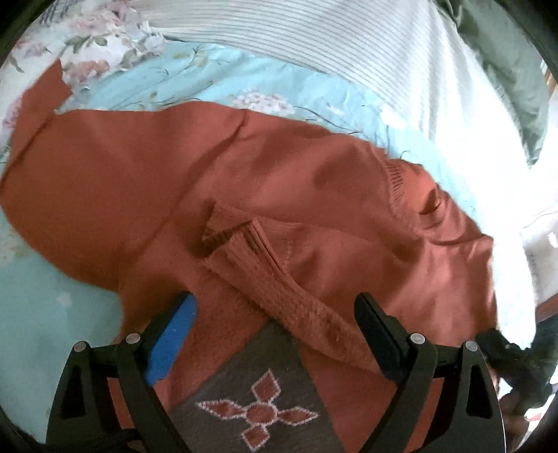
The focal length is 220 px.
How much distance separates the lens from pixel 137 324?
0.104 metres

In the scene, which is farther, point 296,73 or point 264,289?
point 296,73

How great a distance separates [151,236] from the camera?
130 millimetres

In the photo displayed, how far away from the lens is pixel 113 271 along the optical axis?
116mm

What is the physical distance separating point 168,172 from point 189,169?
18mm

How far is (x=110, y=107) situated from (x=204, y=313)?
27.1 centimetres

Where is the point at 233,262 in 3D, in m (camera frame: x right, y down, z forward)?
(-0.025, 0.017, 0.130)

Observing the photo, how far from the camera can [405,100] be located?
0.282m

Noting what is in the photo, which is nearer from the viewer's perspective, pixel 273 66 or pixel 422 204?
pixel 422 204

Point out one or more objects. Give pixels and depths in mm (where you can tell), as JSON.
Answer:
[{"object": "flower motif", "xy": [257, 414]}, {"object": "ribbed sleeve cuff", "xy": [265, 274]}, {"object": "light blue floral bedsheet", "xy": [52, 307]}, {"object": "rust-orange knitted sweater", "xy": [243, 167], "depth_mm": 169}]

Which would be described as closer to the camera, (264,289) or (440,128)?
(264,289)

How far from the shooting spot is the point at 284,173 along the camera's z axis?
0.175 metres

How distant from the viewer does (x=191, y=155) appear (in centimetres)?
16.1

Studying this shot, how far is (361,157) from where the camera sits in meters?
0.205

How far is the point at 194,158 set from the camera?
0.161 meters

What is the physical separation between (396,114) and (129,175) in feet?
1.390

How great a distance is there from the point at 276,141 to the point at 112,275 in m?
0.178

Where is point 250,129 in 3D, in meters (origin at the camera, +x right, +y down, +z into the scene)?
(-0.023, -0.100, 0.188)
